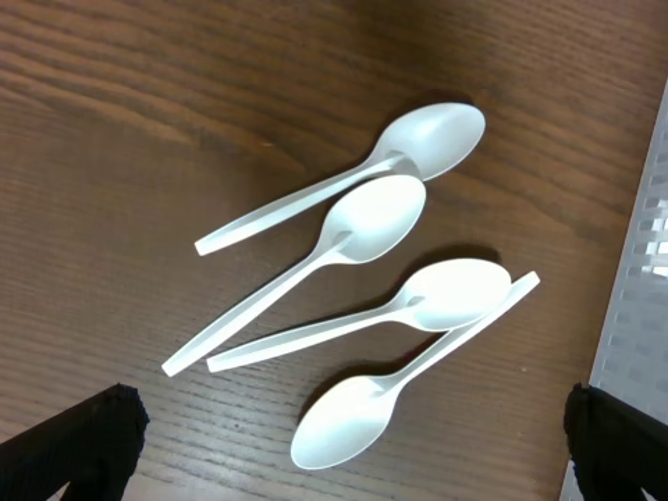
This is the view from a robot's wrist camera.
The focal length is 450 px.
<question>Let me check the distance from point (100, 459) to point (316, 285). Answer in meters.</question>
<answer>0.172</answer>
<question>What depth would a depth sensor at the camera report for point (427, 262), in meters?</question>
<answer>0.255</answer>
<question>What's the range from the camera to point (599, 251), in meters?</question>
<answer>0.263</answer>
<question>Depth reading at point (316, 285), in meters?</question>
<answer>0.250</answer>
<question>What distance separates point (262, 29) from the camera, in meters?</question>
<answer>0.249</answer>
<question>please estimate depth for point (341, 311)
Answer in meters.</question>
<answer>0.251</answer>
